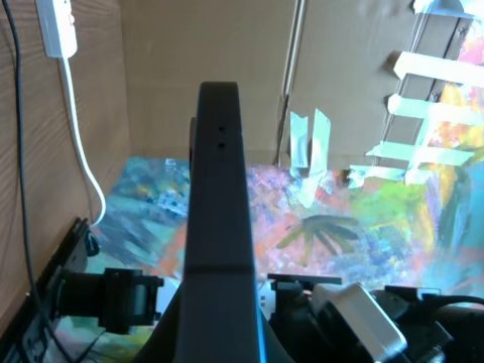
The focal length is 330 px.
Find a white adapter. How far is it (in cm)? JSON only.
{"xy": [61, 36], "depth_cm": 45.3}
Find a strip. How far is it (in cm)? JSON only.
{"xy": [459, 72], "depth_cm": 87.2}
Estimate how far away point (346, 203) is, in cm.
109.2
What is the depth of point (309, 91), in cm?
89.4
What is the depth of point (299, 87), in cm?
88.7
